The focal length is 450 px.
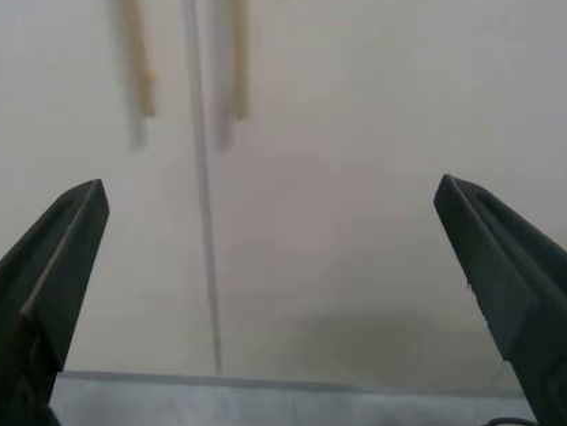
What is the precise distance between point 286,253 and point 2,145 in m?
0.318

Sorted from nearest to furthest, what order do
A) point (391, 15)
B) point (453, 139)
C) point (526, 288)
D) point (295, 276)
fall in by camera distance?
point (526, 288), point (391, 15), point (453, 139), point (295, 276)

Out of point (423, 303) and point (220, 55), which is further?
point (423, 303)

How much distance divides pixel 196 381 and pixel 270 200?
481 mm

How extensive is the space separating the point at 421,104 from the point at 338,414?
0.577m

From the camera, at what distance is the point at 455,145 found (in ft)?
1.381

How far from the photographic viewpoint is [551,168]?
44.1cm

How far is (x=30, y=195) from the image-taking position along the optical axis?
1.457 ft

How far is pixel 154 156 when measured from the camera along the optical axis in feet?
1.371

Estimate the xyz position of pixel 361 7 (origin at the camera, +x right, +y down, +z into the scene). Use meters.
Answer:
(0.058, -0.156, 0.339)

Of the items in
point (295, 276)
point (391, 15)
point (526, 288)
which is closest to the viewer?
point (526, 288)

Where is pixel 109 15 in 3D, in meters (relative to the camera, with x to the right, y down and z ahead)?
(-0.138, -0.156, 0.333)

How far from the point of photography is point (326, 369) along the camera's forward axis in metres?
0.670

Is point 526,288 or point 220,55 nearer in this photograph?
point 526,288

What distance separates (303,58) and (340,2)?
0.050 metres

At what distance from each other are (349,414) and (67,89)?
0.675m

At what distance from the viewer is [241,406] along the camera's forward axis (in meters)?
0.766

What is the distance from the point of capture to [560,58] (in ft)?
1.217

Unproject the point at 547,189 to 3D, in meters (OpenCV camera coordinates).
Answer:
(0.257, -0.023, 0.456)

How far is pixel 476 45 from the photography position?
36.2 cm

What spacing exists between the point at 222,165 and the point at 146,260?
16.7 centimetres

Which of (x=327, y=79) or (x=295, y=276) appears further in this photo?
(x=295, y=276)

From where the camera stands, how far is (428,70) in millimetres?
373
